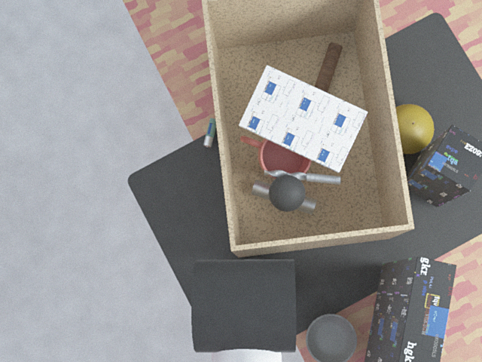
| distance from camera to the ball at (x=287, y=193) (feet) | 3.5 |
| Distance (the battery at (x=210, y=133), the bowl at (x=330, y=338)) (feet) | 1.3 |
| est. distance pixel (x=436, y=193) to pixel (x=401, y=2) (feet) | 1.2 |
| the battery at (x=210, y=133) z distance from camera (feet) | 4.1 |
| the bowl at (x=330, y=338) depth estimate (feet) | 3.9 |
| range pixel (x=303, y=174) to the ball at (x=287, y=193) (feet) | 0.2 |
